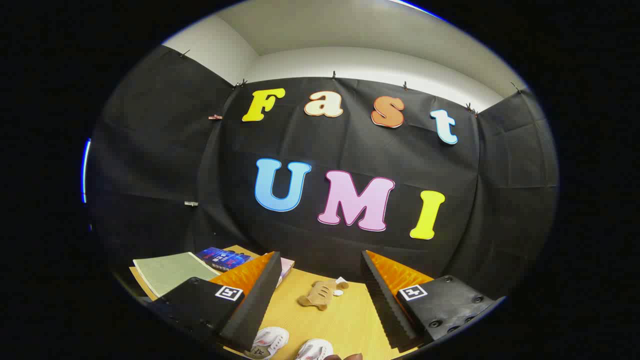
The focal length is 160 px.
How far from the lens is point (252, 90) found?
1.031m

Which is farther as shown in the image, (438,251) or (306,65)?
(306,65)

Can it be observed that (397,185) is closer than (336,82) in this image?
Yes

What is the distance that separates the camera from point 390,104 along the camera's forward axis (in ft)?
2.666

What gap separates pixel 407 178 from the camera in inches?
30.50

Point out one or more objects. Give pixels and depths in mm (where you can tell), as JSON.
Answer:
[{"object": "green folder", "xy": [167, 272]}, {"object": "dark blue book", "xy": [223, 258], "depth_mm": 590}, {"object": "wooden table", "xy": [345, 320]}, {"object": "small tan plush toy", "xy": [318, 294], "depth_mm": 491}]

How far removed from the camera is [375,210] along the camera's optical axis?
789 mm

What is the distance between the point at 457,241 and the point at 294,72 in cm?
179.5

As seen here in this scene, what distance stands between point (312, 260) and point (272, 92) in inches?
51.50

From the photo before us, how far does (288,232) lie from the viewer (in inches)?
33.90

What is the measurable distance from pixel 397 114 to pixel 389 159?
33.0 centimetres

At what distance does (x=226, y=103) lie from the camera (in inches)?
42.13

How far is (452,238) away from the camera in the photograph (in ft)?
2.278

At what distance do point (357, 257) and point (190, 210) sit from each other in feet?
3.755

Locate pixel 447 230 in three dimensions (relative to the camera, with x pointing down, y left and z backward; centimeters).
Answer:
(28.5, -69.5, -70.7)

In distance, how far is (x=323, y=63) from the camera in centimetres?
95.7

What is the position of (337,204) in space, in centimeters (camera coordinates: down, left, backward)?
(10.7, -6.3, -82.4)
